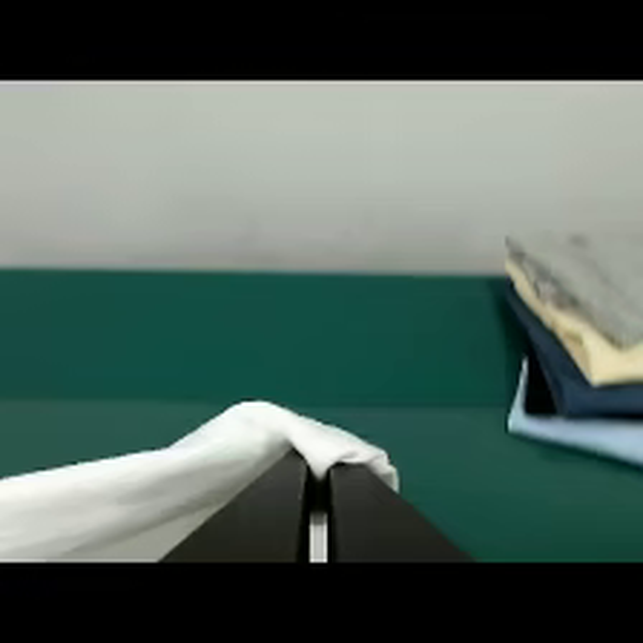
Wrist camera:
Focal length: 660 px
### Can you see whether the spot at pixel (377,543) or the spot at pixel (265,483) is farther from the camera?
the spot at pixel (265,483)

### Estimate the true distance between the spot at pixel (265,483) and the spot at pixel (262,498). A rough figure will do. Don't use digits.
nine millimetres

### Distance of the spot at pixel (406,541) from the lens? A rough figure will do. Don't use digits.
one hundred eight millimetres

### From this vantage point, how far off is the spot at pixel (337,498)? A rough figure will do. Don't use digits.
one hundred twenty-six millimetres

### I need the actual distance from the spot at pixel (377,543) to the spot at pixel (406,541), not the on-screen one. A rough figure will do. Don't use digits.
five millimetres

### I want to know how far the spot at pixel (429,535) is from the spot at pixel (337,498). A rough figure will do. Don't use digits.
twenty-two millimetres

### At what distance from the camera does the spot at pixel (262,498) appear? A rough figure will do. Don't use digits.
one hundred twenty-eight millimetres

### depth from camera for the spot at pixel (429,535)
A rough figure will do. Don't use digits.
one hundred ten millimetres

